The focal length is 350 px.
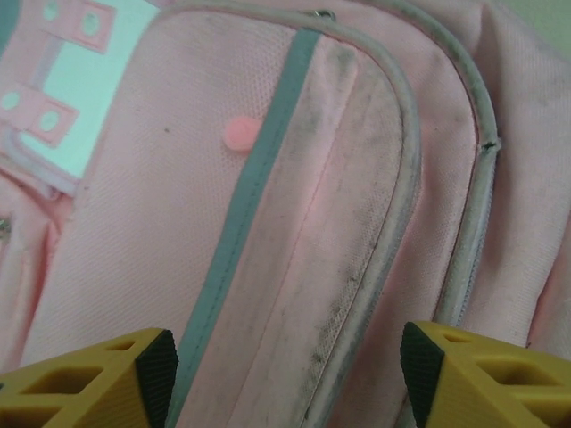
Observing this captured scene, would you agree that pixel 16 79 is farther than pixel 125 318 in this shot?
Yes

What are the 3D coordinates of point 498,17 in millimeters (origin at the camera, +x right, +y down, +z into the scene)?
(68, -62, 109)

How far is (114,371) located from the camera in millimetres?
68

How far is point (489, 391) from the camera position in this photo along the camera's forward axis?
0.058 metres

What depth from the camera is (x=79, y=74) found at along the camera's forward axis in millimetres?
192

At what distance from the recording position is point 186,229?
0.146 metres

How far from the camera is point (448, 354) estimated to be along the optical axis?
0.231ft

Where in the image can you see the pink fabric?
(294, 205)

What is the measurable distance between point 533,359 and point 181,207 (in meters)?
0.125

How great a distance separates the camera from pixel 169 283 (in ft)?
0.479

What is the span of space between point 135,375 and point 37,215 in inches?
6.11

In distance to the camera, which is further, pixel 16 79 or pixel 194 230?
pixel 16 79

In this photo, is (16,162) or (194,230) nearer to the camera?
(194,230)

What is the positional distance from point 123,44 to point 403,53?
0.475 ft

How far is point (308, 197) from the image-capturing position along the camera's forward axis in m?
0.123

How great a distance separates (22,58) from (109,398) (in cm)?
23.6

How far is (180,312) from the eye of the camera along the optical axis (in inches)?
5.63

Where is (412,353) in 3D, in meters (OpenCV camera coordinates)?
(0.032, 0.035, 0.086)
